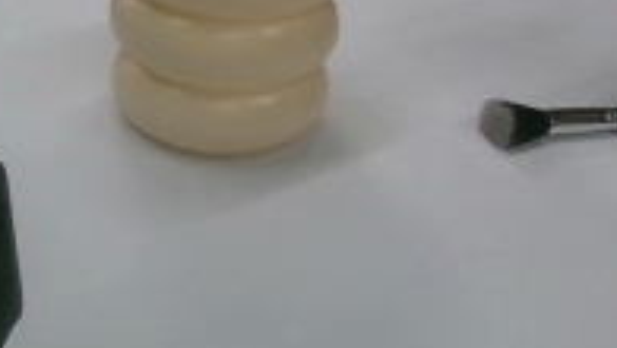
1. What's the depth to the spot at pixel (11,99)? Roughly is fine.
32 cm.
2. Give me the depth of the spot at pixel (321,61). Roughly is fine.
30 cm.
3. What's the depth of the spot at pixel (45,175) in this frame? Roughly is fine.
28 cm.
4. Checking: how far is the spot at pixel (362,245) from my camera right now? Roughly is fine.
27 cm.
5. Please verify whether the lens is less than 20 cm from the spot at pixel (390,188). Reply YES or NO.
NO.
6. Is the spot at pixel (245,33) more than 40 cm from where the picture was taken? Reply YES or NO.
NO.
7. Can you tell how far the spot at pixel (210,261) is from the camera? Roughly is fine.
25 cm.
